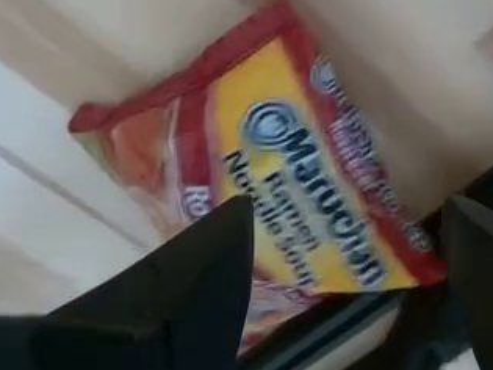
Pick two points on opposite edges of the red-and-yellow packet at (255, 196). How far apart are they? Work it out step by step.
Real size ≈ 10.5 cm
Endpoints: (186, 69), (313, 301)
Apparent size = √((313 - 186)² + (301 - 69)²) = 264 px
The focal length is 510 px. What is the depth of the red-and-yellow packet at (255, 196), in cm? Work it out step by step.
Distance from the camera = focal length · real size / apparent size = 510 · 10.5 / 264 = 20.3 cm
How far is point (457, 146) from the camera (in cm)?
22.9
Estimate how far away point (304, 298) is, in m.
0.205
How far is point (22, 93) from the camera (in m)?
0.220
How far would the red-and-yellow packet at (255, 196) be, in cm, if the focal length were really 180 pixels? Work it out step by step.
Distance from the camera = focal length · real size / apparent size = 180 · 10.5 / 264 = 7.2 cm
